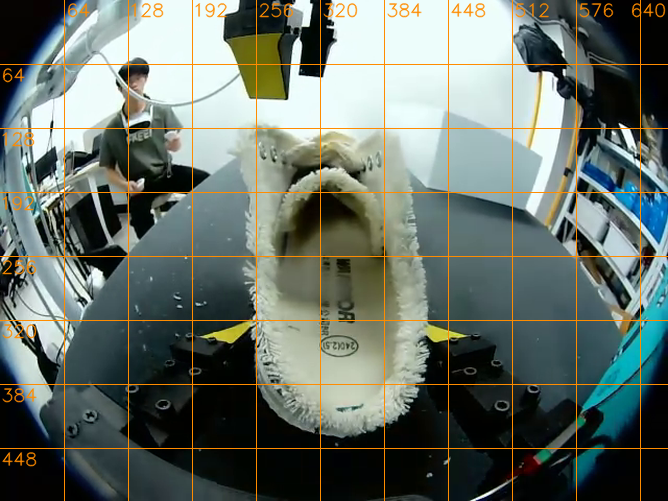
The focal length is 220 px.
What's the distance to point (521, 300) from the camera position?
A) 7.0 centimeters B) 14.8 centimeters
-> B)
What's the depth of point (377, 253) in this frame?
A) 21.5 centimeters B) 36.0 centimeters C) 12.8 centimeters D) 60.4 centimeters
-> C)
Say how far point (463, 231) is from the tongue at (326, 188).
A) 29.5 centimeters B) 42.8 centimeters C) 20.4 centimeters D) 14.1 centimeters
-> C)
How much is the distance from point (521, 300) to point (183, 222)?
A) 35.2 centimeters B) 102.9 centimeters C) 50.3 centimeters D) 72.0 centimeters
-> A)
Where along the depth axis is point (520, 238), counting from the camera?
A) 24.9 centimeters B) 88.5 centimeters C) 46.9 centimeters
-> A)
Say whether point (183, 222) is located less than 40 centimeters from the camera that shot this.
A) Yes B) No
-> A)
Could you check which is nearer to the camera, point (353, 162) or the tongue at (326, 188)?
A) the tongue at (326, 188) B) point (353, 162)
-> A)
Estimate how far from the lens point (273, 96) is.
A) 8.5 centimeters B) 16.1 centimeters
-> A)
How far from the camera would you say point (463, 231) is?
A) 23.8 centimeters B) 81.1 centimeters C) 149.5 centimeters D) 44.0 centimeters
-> A)
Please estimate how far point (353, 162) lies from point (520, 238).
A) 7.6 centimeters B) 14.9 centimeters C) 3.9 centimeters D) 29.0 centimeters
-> D)
